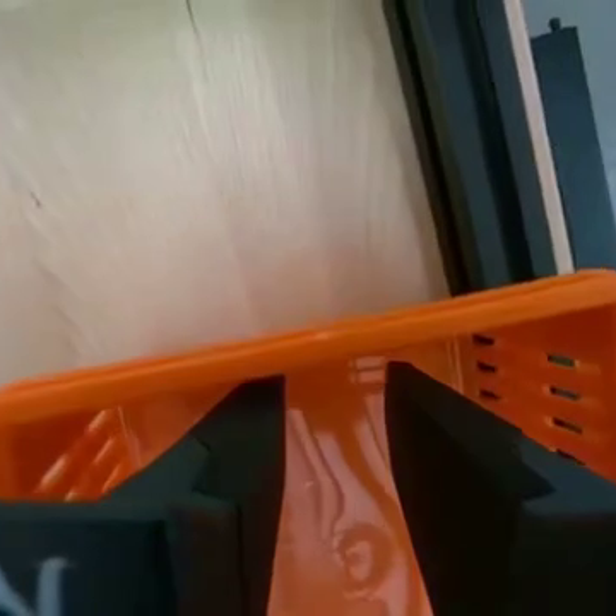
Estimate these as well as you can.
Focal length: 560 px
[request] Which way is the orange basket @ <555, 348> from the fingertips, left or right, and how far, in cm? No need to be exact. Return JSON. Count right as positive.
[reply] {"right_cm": 4}
